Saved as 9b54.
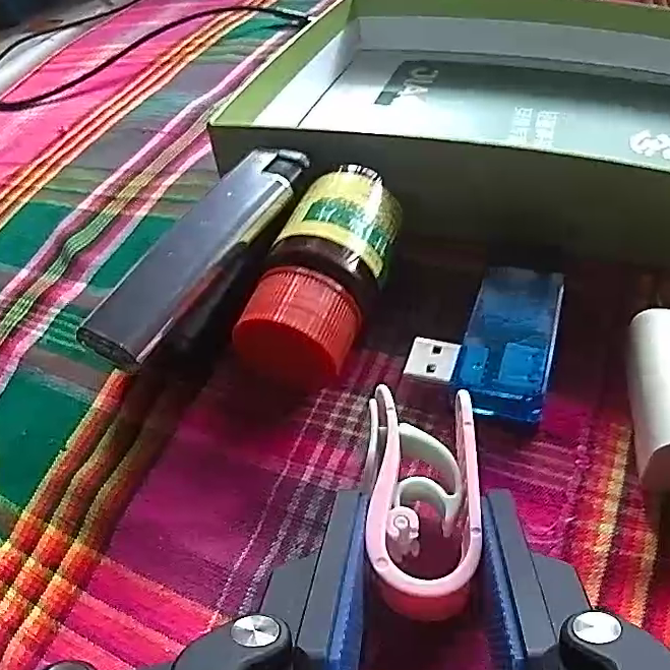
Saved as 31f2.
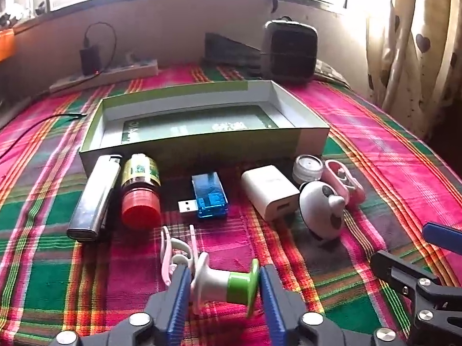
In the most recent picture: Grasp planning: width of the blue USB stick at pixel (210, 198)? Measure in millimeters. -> 22 millimetres, roughly.
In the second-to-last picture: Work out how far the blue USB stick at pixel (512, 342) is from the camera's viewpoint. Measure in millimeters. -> Around 146 millimetres.
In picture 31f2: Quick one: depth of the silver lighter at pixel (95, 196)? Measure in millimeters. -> About 153 millimetres from the camera.
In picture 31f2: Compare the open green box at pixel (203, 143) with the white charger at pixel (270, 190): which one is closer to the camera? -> Going with the white charger.
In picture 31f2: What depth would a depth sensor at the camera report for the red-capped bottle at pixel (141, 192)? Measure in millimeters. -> Close to 162 millimetres.
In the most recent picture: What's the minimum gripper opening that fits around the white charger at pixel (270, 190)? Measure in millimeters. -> Looks like 34 millimetres.
